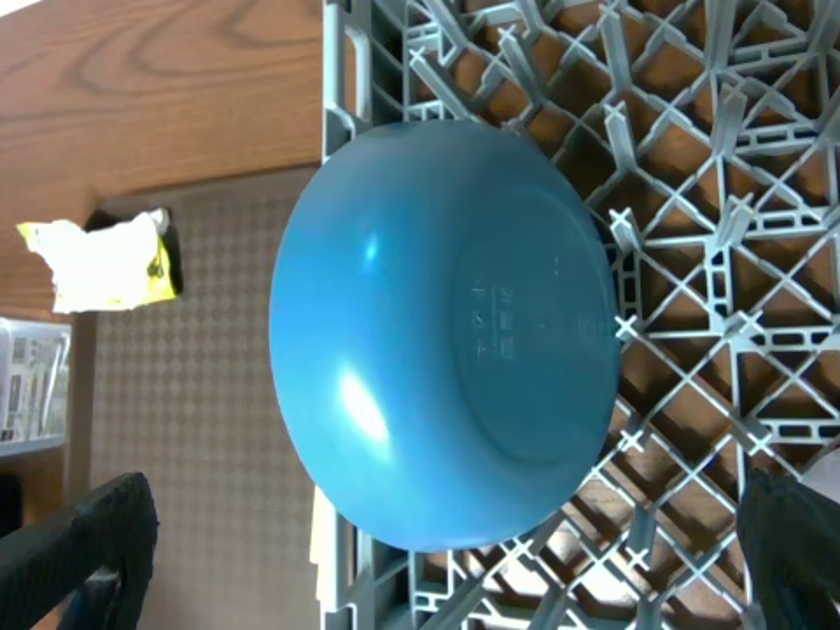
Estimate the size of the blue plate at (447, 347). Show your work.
Real size ≈ 16.8 cm
Opposite edges: (424, 124), (461, 547)
Size in the image = √((461 − 424)² + (547 − 124)²) = 425 px
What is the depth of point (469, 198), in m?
0.216
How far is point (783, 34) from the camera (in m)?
0.326
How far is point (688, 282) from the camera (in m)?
0.332
